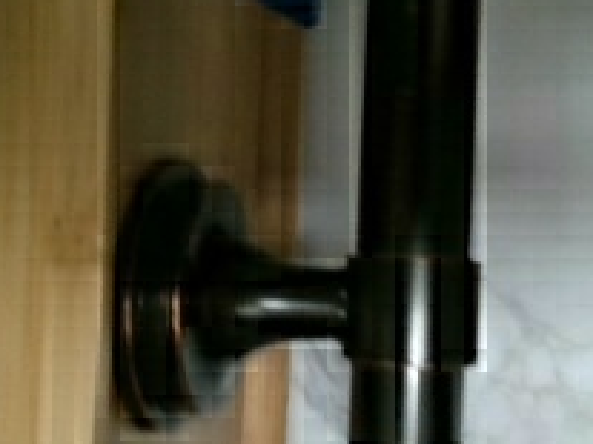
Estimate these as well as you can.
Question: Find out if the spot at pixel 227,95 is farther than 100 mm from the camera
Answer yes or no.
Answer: yes

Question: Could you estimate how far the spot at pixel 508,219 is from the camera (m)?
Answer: 0.243 m

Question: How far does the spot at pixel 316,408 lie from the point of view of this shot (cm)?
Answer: 25.1 cm

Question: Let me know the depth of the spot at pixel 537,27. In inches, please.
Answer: 9.6 in

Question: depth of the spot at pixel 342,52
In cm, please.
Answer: 25.5 cm

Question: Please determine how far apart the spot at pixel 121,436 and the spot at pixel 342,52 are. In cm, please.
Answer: 14.2 cm

